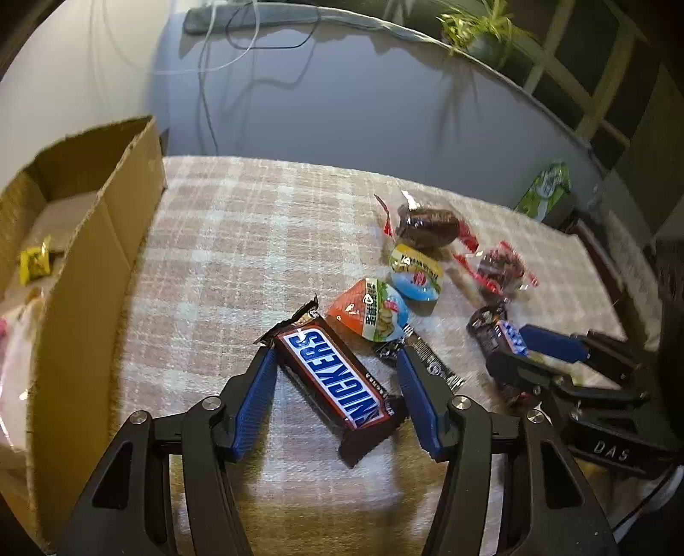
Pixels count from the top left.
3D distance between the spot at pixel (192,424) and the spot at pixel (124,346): 8 centimetres
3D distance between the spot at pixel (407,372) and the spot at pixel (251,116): 65 centimetres
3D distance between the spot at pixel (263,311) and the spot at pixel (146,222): 11 centimetres
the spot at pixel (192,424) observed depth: 6 centimetres
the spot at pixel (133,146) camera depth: 10 centimetres
